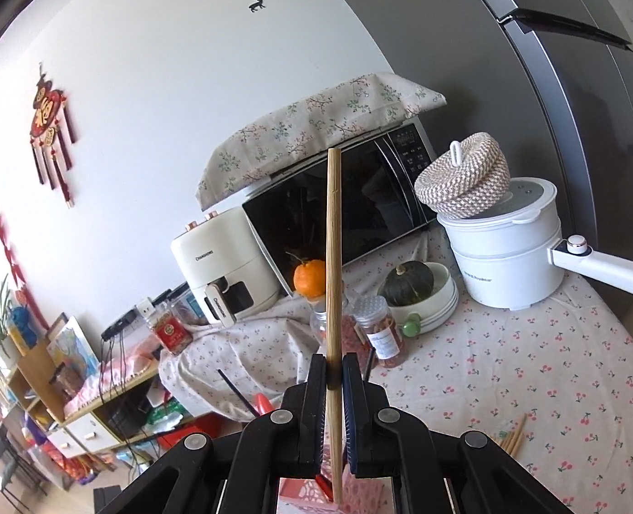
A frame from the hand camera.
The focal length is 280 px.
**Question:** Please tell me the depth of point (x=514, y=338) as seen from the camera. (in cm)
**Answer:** About 35 centimeters

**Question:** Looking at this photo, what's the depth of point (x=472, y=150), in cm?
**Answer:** About 39 centimeters

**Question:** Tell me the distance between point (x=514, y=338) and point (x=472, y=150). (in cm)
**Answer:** About 31 centimeters

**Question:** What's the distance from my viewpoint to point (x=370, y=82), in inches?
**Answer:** About 21 inches

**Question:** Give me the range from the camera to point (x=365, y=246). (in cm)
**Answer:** About 66 centimeters

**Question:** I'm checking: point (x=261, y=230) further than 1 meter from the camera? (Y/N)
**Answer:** N

